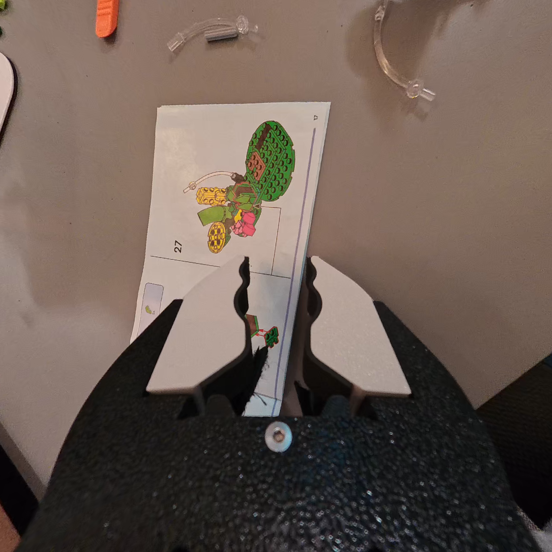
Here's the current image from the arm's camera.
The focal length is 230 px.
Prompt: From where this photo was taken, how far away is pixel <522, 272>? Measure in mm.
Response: 122 millimeters or so.

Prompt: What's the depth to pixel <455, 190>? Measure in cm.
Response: It's roughly 13 centimeters from the lens.

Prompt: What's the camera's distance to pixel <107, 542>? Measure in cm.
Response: About 4 centimeters.

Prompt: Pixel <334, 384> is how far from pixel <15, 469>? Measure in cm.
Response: ~37 centimeters

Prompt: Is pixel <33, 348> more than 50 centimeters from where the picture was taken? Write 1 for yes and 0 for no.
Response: 0

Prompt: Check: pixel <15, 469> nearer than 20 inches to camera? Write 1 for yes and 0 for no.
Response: 1

